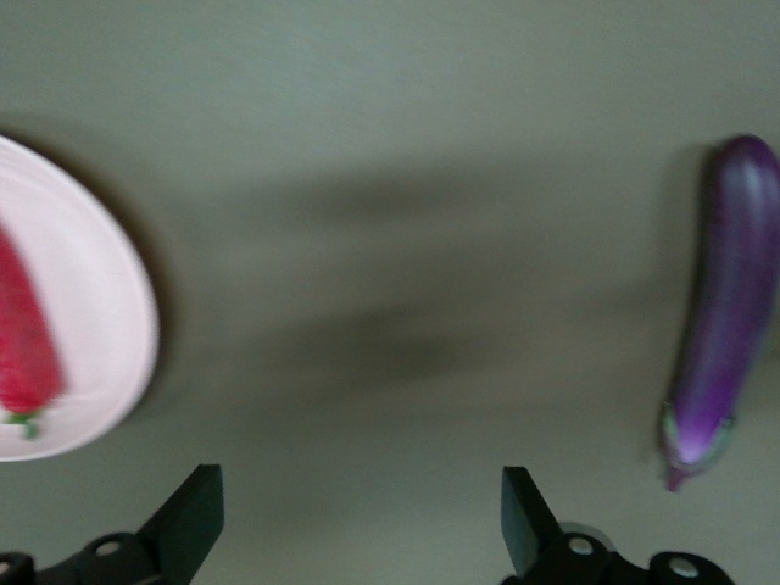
In a 180-degree rotated copy of this photo, is the gripper to the right of the red chili pepper at (x=31, y=377)? Format: JSON
=> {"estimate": "no"}
If the plate at (x=88, y=274) were dragged vertically to the bottom of the photo, would the bottom-left quarter contain it? Format: JSON
=> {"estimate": "yes"}
Pulling the red chili pepper at (x=31, y=377) to centre it in the picture: is the trailing edge its right or left side? Format: JSON
=> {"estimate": "left"}
